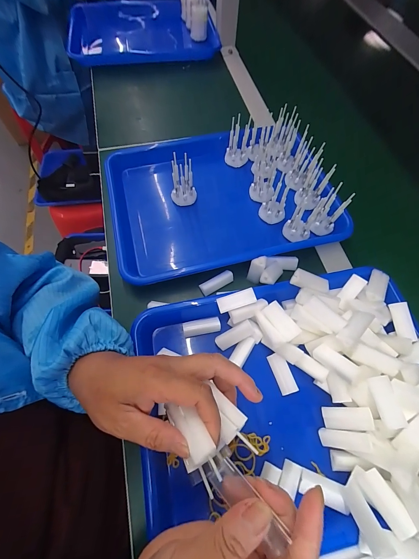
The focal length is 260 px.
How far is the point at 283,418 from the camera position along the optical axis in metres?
0.288

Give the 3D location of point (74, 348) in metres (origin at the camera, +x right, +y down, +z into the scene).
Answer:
(-0.114, 0.058, 0.220)

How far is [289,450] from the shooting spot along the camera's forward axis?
10.76 inches

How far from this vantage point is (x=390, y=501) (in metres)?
0.225

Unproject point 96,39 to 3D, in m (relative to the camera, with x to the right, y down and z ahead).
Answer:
(-0.284, -0.604, 0.654)

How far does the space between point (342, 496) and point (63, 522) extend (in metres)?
0.252

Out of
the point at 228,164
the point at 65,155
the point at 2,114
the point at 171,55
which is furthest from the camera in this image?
the point at 2,114

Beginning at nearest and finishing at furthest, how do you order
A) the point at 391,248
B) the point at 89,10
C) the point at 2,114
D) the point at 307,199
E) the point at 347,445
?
the point at 347,445, the point at 307,199, the point at 89,10, the point at 391,248, the point at 2,114

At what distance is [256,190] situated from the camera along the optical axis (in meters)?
0.411

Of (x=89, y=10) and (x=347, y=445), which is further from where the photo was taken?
(x=89, y=10)

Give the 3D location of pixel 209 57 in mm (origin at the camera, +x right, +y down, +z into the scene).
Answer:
(0, -510, 596)

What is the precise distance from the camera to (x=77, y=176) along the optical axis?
841mm

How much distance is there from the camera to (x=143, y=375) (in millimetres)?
191

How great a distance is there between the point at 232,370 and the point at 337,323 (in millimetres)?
143

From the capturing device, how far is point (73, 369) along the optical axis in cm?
22.1

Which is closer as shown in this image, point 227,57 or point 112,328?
point 112,328

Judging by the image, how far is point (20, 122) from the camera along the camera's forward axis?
1141mm

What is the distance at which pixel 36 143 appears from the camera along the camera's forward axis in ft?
3.875

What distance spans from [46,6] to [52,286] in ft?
2.516

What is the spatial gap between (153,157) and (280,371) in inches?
15.00

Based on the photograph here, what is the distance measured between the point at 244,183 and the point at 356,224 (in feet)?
1.580

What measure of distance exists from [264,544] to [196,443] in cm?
7.2

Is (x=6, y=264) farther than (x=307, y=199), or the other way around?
(x=307, y=199)
